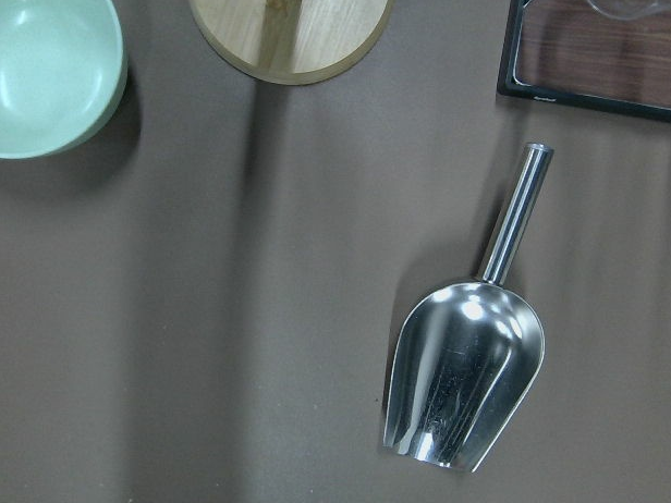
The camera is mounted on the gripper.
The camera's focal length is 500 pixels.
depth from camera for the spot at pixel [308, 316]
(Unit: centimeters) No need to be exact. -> 38 centimeters
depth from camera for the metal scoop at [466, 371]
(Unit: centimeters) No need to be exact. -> 36 centimeters
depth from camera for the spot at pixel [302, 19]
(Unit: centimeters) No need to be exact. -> 36 centimeters
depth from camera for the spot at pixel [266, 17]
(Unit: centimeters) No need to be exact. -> 36 centimeters
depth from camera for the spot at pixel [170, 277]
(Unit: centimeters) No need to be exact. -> 37 centimeters
